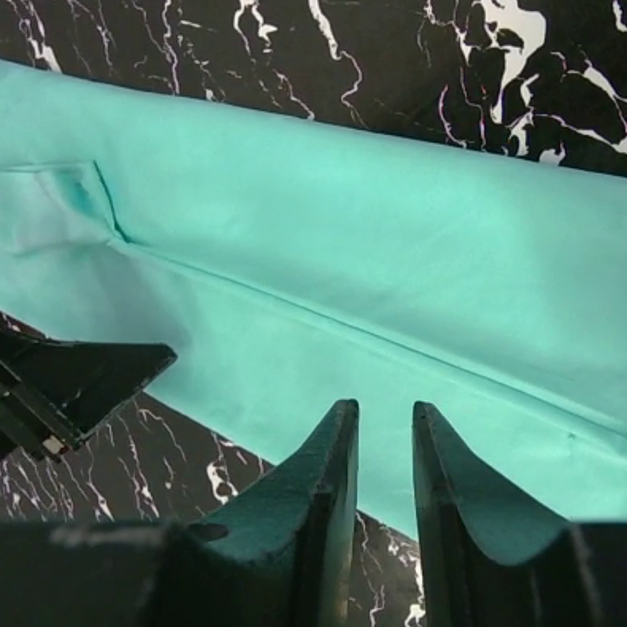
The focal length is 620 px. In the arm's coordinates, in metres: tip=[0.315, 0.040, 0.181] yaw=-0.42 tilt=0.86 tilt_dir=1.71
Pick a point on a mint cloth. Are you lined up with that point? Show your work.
Mint cloth: at (311, 262)
Going straight down, the gripper lands at: (575, 322)
Gap right in the image ≈ -0.152 m
Gap up in the image ≈ 0.023 m
Image right, in the arm's axes = (cos(yaw), sin(yaw)) = (cos(-0.42), sin(-0.42)) = (0.913, -0.408)
Image up, in the arm's axes = (-sin(yaw), cos(yaw)) = (0.408, 0.913)
Move = gap right · image right + gap up · image up = -0.152 · (0.913, -0.408) + 0.023 · (0.408, 0.913) = (-0.129, 0.083) m
Target = tip + move = (0.315, 0.040) + (-0.129, 0.083) = (0.186, 0.123) m
Distance to move = √((-0.129)² + 0.083²) = 0.153 m
Lined up (within 0.02 m)? 0.153 ≥ 0.02, so no
